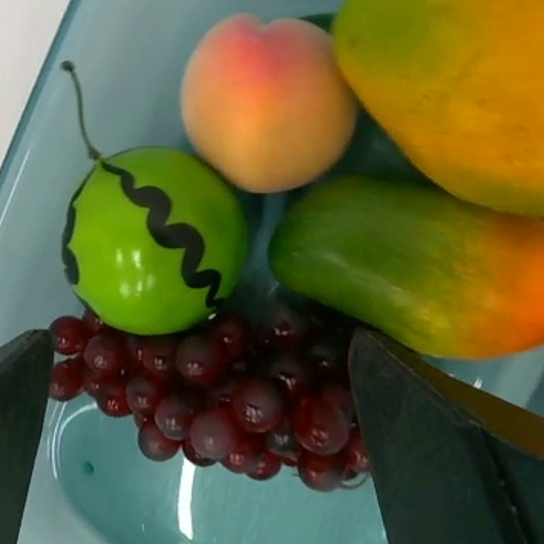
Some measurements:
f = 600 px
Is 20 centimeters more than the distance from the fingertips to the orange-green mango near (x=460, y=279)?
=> Yes.
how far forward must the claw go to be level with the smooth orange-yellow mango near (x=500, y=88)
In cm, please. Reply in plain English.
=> 7.3 centimeters forward.
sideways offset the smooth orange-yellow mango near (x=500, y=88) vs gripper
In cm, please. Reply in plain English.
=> I'd say 9.0 centimeters right.
